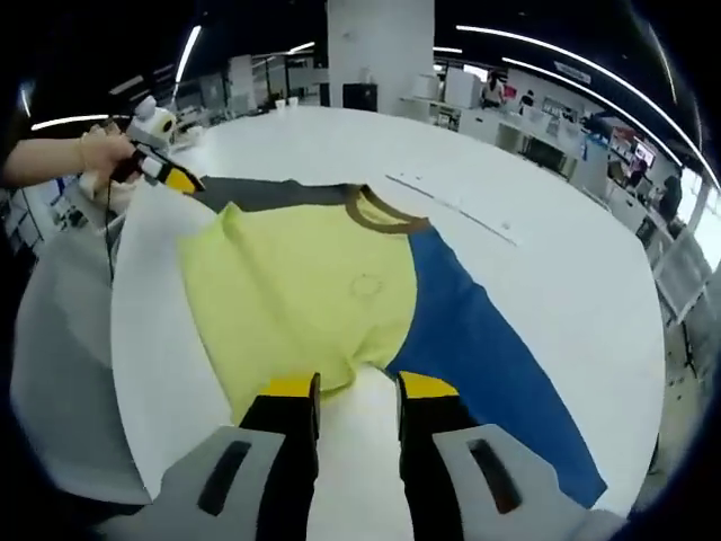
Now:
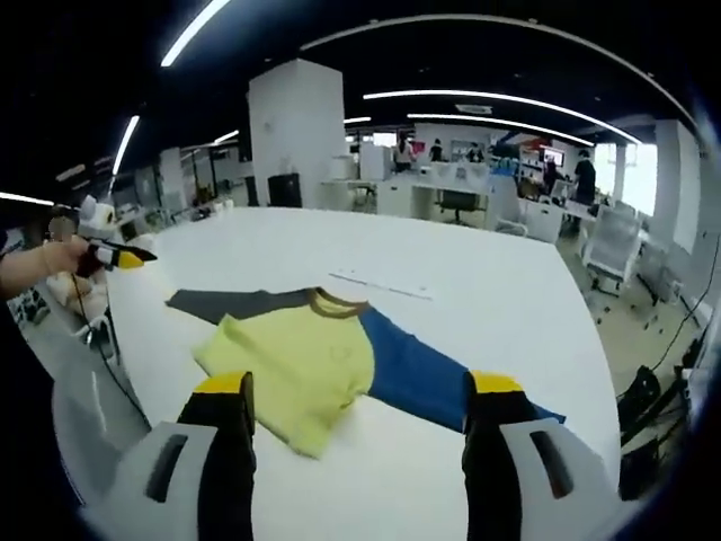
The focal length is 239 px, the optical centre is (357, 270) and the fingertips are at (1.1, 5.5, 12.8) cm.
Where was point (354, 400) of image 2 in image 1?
[355, 379]
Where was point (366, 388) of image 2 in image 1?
[389, 354]
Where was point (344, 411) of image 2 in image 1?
[336, 397]
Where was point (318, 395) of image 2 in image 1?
[305, 352]
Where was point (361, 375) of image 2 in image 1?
[384, 333]
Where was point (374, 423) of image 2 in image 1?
[382, 421]
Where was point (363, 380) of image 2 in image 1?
[386, 340]
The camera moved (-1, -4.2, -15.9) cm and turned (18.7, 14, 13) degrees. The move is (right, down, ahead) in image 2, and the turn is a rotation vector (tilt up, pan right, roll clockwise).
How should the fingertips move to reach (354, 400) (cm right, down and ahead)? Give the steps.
Match in image 1: (355, 379)
Lens distortion: too large to triangulate
Depth ≈ 30.7 cm
Right of the camera ≈ -0.4 cm
Down from the camera ≈ 18.8 cm
From the fingertips = (right, down, depth) − fingertips = (-0.4, 18.8, 30.7) − (1.1, 5.5, 12.8) = (-1.5, 13.3, 17.9) cm
Between the fingers? no
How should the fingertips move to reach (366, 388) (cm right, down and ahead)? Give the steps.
Match in image 1: (389, 354)
Lens distortion: too large to triangulate
Depth ≈ 32.2 cm
Right of the camera ≈ 1.4 cm
Down from the camera ≈ 17.4 cm
From the fingertips = (right, down, depth) − fingertips = (1.4, 17.4, 32.2) − (1.1, 5.5, 12.8) = (0.3, 11.9, 19.4) cm
Between the fingers? no
